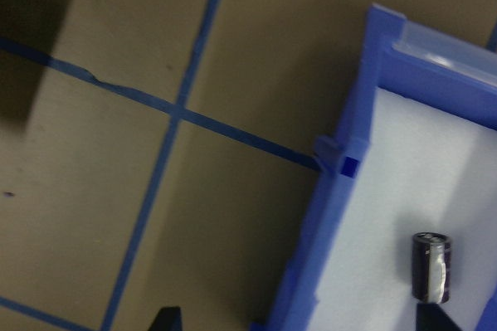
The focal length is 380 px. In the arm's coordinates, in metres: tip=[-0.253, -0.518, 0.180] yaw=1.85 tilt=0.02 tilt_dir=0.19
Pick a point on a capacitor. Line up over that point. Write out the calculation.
Capacitor: pixel (432, 247)
Where the gripper would land: (281, 211)
Offset right in the image ≈ 0.129 m
Offset up in the image ≈ -0.030 m
Image right, in the arm's axes = (cos(yaw), sin(yaw)) = (cos(1.85), sin(1.85)) = (-0.276, 0.961)
Image up, in the arm's axes = (-sin(yaw), cos(yaw)) = (-0.961, -0.276)
Move = offset right × image right + offset up × image up = 0.129 × (-0.276, 0.961) + (-0.030) × (-0.961, -0.276) = (-0.007, 0.132) m
Target = tip + move = (-0.253, -0.518) + (-0.007, 0.132) = (-0.260, -0.386) m
Distance to move = √((-0.007)² + 0.132²) = 0.132 m
Lined up already (within 0.02 m)? 0.132 ≥ 0.02, so no
